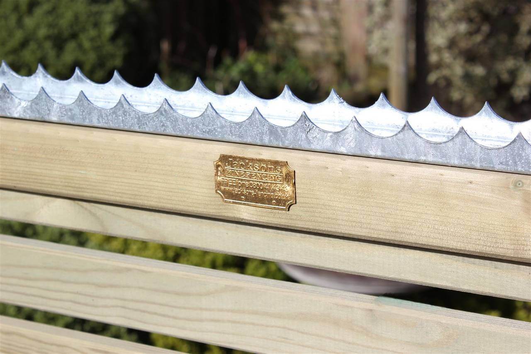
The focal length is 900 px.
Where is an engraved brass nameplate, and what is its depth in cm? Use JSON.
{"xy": [255, 181], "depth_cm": 54.6}
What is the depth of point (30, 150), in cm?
61.0
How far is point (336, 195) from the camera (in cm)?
53.3
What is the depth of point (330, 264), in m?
0.564
